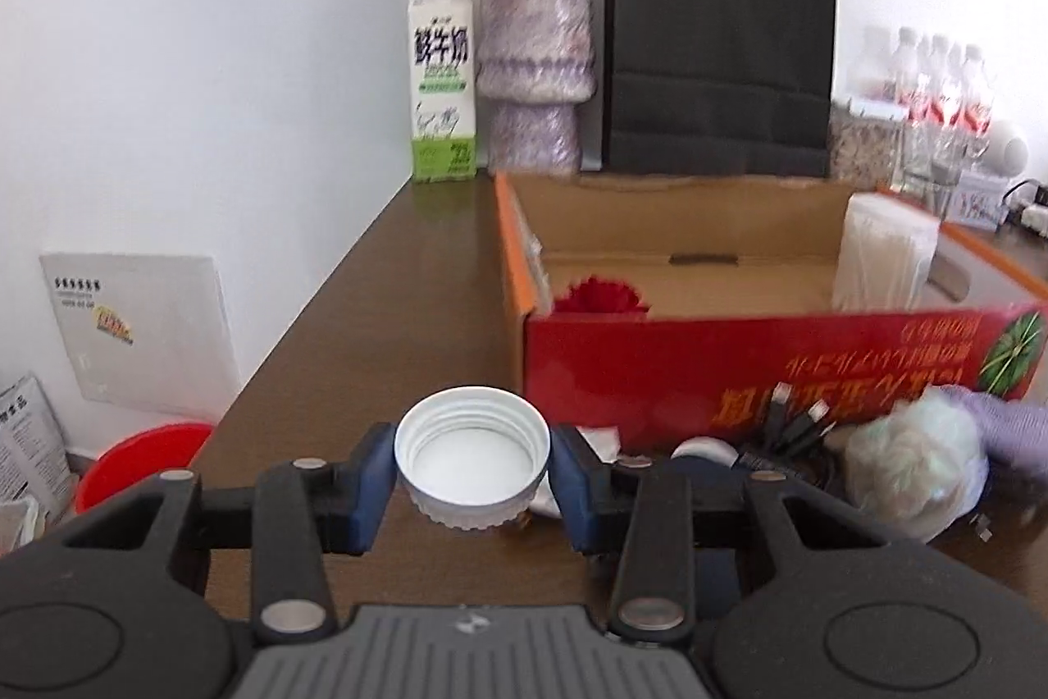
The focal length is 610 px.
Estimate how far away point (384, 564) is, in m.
0.212
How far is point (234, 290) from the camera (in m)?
0.934
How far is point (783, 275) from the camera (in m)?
0.437
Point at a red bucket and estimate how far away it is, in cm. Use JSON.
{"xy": [158, 450], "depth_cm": 96.6}
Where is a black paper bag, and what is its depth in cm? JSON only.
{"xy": [718, 61], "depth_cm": 59.3}
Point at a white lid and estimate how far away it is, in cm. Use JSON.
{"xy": [472, 446], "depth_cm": 14.2}
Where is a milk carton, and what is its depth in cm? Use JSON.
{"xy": [440, 13], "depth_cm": 62.9}
